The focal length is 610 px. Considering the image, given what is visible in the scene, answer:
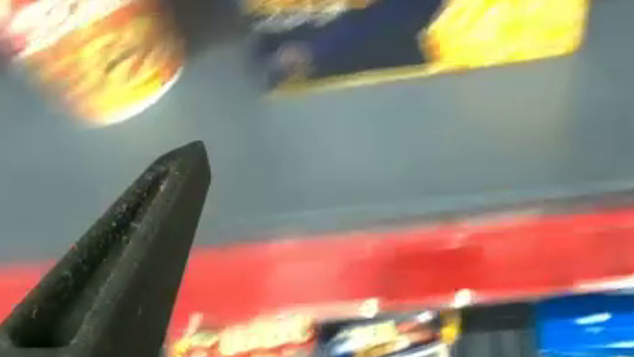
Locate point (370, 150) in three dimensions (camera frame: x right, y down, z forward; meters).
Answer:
(0.026, -0.013, 0.278)

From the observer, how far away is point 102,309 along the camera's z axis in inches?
3.54

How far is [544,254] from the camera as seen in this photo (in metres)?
0.250

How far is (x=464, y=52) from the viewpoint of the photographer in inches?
11.27

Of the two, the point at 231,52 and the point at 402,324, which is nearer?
the point at 231,52

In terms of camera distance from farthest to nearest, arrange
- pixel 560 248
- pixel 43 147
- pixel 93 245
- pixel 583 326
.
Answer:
pixel 583 326
pixel 43 147
pixel 560 248
pixel 93 245

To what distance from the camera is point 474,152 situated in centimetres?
26.5

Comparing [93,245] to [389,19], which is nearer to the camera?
[93,245]

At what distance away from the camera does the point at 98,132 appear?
1.060 feet

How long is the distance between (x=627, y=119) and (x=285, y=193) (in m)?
0.158

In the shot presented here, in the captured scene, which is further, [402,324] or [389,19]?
[402,324]

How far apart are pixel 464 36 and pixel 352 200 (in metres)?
0.094

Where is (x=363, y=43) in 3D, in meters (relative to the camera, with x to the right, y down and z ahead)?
(0.023, -0.063, 0.284)

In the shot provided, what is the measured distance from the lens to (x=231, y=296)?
0.281m

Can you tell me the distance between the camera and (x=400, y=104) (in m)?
0.291

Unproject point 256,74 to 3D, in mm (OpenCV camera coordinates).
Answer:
(-30, -54, 323)

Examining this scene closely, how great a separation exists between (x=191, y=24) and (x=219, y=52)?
0.031 meters

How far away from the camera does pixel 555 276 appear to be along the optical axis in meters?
0.255

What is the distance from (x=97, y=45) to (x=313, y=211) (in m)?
0.127

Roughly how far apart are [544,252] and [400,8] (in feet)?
0.409

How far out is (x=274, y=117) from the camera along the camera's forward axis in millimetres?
303

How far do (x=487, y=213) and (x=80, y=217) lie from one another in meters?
0.186

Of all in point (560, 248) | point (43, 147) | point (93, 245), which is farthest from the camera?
point (43, 147)
